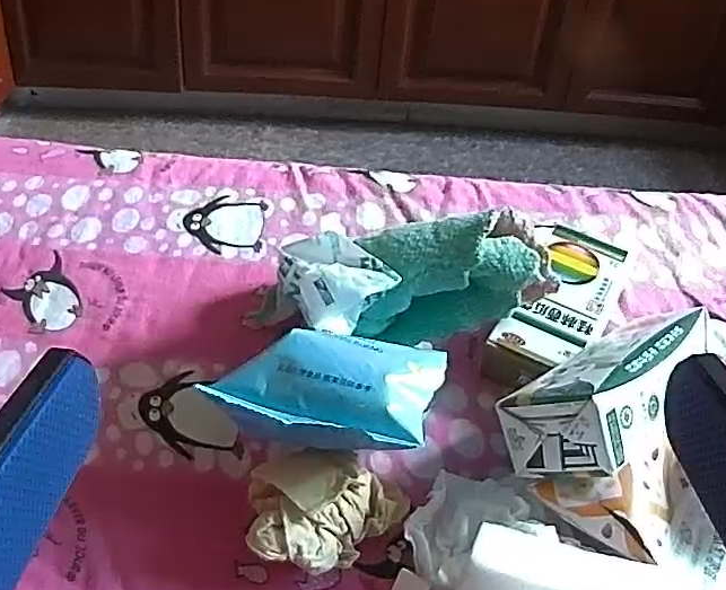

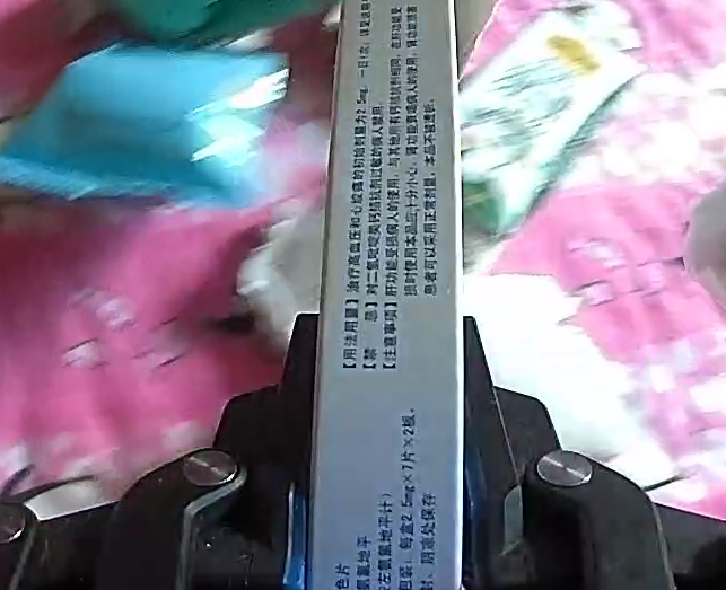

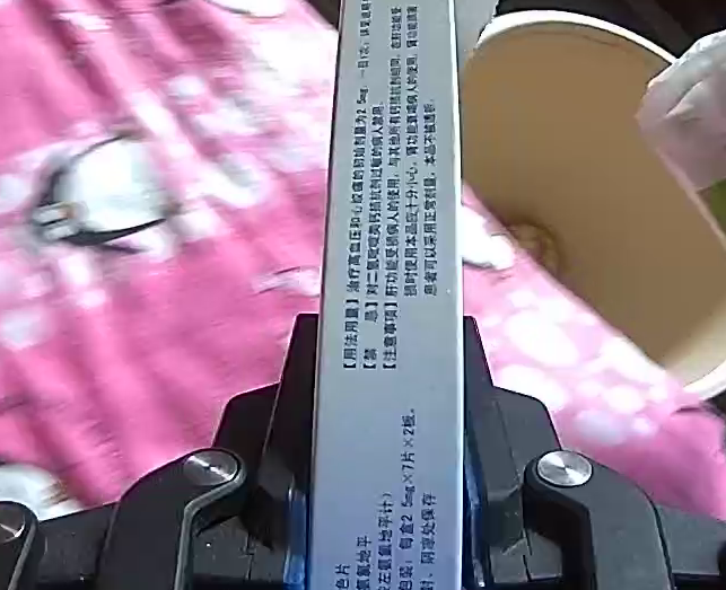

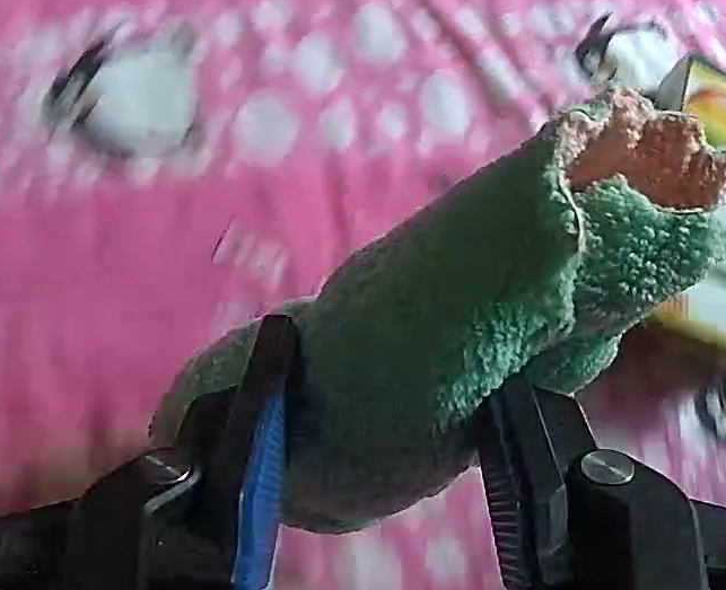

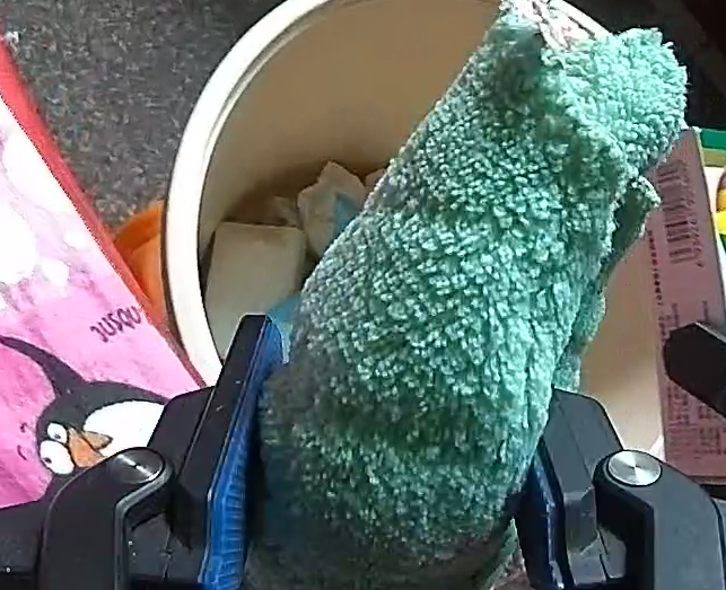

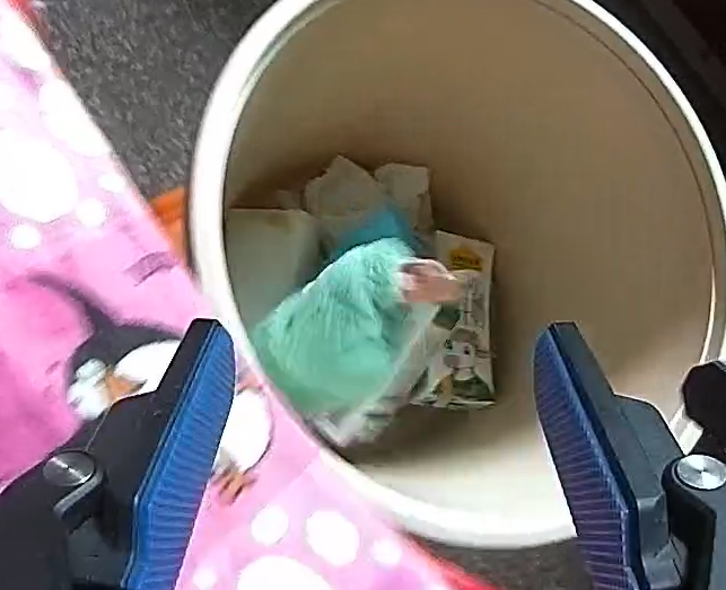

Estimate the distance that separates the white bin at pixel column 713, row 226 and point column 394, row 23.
7.9 in.

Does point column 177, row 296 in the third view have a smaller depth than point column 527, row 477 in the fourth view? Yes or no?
No.

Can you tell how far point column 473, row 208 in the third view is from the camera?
10.8 in.

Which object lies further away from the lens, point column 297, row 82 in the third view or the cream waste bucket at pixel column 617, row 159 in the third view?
The cream waste bucket at pixel column 617, row 159 in the third view.

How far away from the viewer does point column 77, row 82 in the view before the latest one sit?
27.4 in.

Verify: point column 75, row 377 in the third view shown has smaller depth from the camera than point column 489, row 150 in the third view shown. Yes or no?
Yes.

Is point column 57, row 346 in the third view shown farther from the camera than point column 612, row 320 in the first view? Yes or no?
No.

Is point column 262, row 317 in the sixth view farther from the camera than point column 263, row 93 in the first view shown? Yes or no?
No.

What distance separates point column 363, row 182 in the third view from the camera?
3.7 in.

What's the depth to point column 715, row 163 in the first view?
57.0 in.

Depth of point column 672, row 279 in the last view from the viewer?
14.2 in.

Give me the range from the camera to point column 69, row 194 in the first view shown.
16.9 in.

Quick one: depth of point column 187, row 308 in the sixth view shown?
6.3 in.

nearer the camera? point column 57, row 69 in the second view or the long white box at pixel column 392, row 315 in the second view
The long white box at pixel column 392, row 315 in the second view.

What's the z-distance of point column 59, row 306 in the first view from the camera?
14.3 in.

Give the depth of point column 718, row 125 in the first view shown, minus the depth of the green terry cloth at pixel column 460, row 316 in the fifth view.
53.5 in.

